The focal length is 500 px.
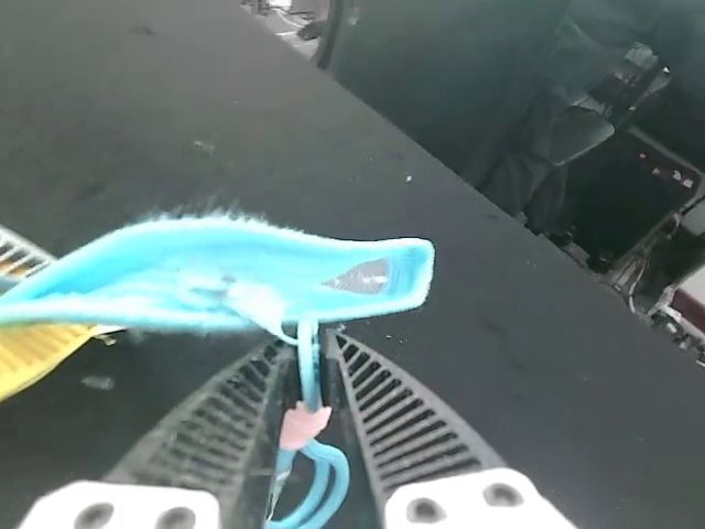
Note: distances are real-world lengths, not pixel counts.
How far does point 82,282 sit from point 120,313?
16 mm

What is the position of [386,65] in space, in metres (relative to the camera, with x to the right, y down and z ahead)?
(0.054, -0.261, 0.682)

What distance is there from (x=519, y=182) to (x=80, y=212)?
1.977 ft

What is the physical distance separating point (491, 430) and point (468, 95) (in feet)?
1.564

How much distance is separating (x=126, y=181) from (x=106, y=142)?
0.042 m

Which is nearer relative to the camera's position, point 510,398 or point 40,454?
point 40,454

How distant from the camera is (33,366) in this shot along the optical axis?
0.515 feet

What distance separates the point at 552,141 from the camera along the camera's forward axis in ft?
2.331

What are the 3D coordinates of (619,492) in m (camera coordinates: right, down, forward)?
(0.173, 0.148, 0.316)

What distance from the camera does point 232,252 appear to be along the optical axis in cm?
14.2

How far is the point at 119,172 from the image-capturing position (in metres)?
0.355

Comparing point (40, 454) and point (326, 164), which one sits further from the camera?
point (326, 164)

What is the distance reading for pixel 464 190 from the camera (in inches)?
17.95

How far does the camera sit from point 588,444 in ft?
1.087

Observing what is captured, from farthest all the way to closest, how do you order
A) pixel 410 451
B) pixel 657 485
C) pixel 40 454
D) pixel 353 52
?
pixel 353 52 → pixel 657 485 → pixel 40 454 → pixel 410 451

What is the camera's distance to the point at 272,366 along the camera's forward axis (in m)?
0.115

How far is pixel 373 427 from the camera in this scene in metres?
0.096

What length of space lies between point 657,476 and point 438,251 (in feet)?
0.693

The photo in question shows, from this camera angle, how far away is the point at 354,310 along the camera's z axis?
141 millimetres

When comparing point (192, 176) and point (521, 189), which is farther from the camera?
point (521, 189)

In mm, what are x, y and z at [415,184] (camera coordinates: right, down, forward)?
(62, -64, 442)

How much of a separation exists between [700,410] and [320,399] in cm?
37.8

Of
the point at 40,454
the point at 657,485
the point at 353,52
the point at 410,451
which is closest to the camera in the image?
the point at 410,451
